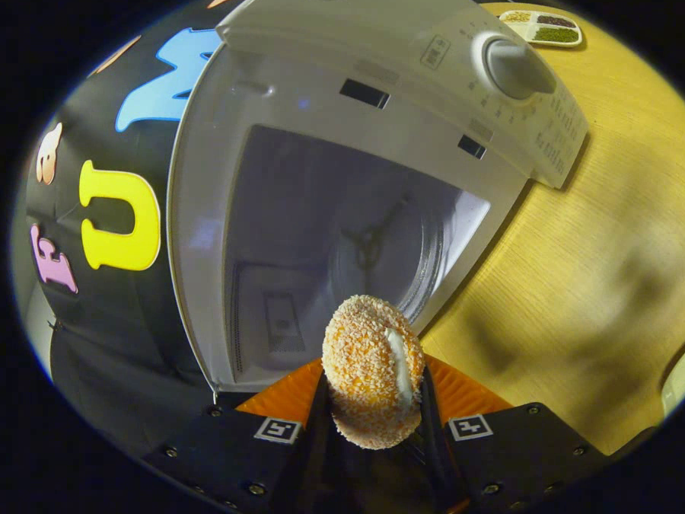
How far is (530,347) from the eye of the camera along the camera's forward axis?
0.146 meters

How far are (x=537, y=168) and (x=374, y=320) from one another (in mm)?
158

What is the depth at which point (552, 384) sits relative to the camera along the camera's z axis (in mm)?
115

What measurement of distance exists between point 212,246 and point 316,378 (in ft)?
0.308

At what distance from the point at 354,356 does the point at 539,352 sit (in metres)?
0.163

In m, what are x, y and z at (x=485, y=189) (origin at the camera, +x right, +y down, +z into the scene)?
(0.104, -0.057, 0.151)

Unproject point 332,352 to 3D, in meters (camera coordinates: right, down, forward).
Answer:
(-0.006, 0.052, 0.109)

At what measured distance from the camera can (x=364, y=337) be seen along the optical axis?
10.7 cm

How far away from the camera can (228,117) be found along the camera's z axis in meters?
0.079

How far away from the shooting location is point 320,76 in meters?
0.075

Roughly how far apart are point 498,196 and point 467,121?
0.283 feet

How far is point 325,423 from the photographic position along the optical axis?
0.076 meters

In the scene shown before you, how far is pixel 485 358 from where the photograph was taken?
18.3 centimetres

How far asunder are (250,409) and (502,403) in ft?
0.327

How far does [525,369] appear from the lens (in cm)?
14.4

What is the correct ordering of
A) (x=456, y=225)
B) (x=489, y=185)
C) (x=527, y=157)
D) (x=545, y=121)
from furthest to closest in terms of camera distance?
(x=456, y=225) → (x=489, y=185) → (x=527, y=157) → (x=545, y=121)

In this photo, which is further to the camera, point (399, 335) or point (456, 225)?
point (456, 225)

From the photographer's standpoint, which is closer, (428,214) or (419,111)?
(419,111)

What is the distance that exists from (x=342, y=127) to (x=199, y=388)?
3.251ft

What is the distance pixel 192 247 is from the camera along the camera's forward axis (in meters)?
0.114

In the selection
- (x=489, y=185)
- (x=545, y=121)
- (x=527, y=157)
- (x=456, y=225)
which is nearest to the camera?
(x=545, y=121)

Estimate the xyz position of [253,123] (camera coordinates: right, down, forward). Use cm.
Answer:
(-4.0, -6.4, 8.5)

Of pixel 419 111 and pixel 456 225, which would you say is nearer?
pixel 419 111
